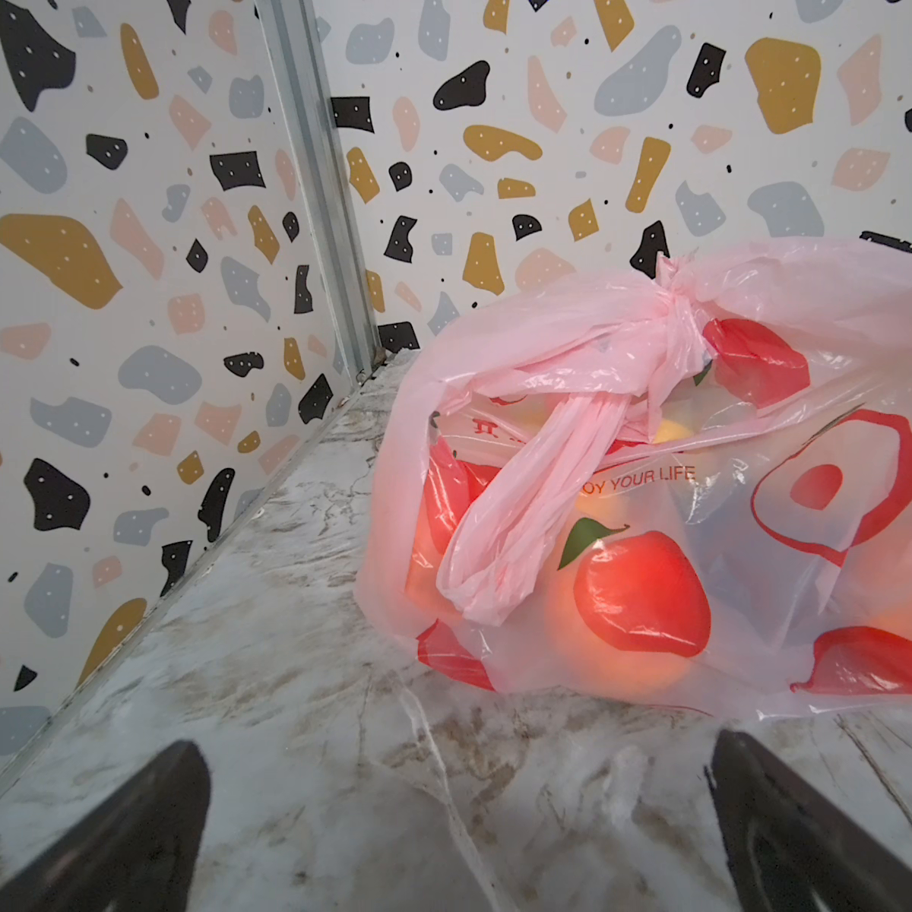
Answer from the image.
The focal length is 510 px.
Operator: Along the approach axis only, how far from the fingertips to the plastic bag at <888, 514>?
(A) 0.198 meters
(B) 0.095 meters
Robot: (B) 0.095 meters
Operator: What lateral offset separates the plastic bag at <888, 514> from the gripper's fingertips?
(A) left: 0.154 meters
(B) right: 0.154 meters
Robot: (B) right: 0.154 meters
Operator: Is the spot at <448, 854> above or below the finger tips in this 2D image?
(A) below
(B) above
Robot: (A) below
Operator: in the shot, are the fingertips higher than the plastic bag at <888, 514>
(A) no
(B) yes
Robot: (A) no
